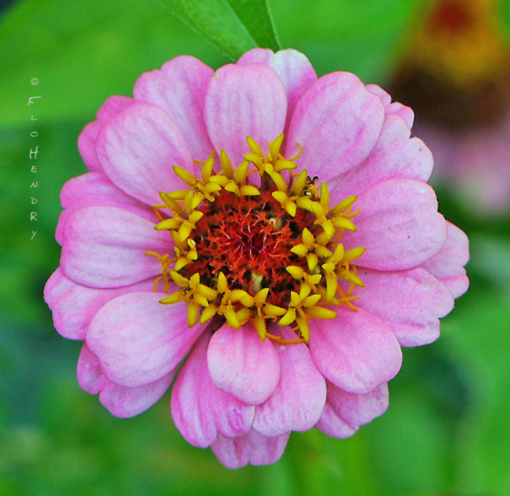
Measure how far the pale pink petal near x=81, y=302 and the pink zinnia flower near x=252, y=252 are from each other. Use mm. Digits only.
26
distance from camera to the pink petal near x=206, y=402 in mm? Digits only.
138
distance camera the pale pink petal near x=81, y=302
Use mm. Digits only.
140
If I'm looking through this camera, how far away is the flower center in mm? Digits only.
149
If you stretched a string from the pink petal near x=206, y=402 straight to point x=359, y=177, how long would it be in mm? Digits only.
39
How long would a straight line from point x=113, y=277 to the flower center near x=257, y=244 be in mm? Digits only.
22
